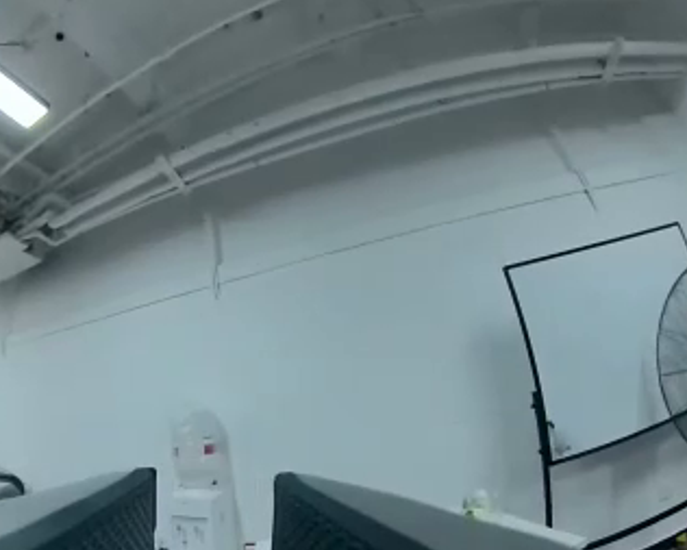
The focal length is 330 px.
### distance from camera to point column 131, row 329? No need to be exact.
approx. 1.98 m

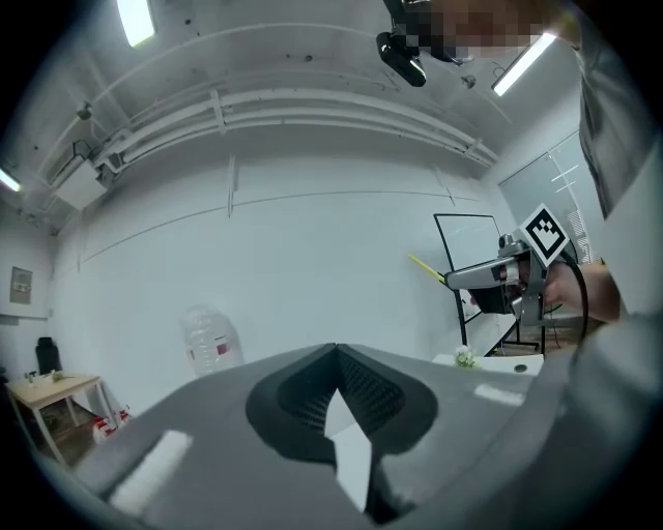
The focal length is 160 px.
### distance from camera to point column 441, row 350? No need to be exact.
approx. 1.16 m

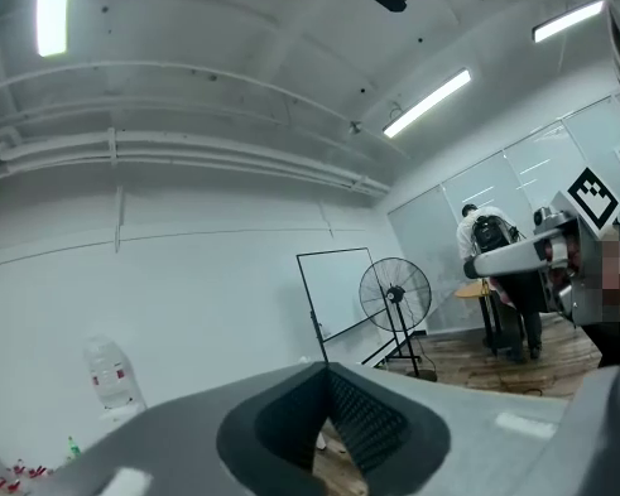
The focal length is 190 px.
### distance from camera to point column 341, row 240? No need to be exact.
approx. 2.73 m

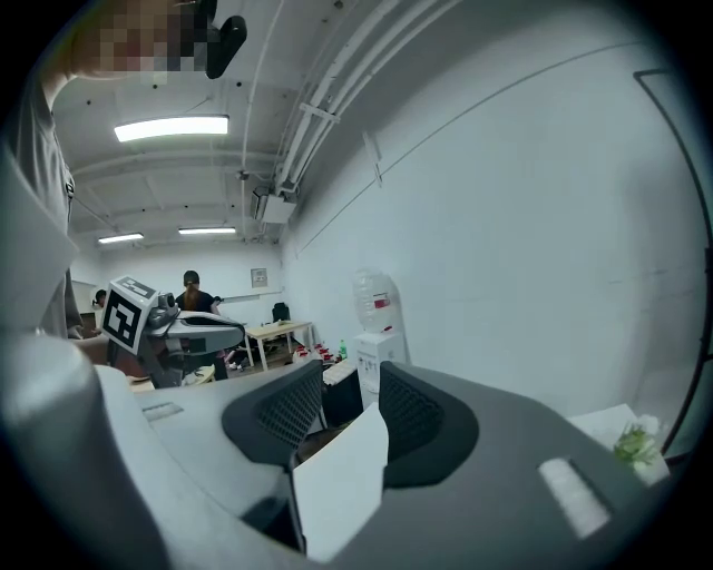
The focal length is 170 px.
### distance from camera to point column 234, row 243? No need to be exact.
approx. 4.02 m

